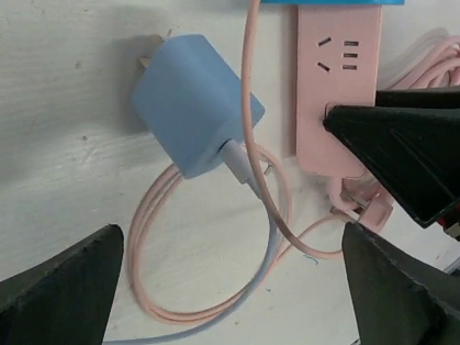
- If the strip at 338,55 and the light-blue plug at 187,104 exchange spots in this image, where does the light-blue plug at 187,104 sit relative to the strip at 338,55, left or right?
= right
- If the light-blue plug at 187,104 and the strip at 338,55 swapped places, would the light-blue plug at 187,104 look smaller to the camera afterward?
= yes
- If the light-blue plug at 187,104 were perfectly sharp in this shot, would any blur on the strip at 338,55 come from it being behind the focus or in front of the focus?
= behind the focus
- If someone accidentally deleted half the image and the strip at 338,55 survived, which half went, right or left?
= left
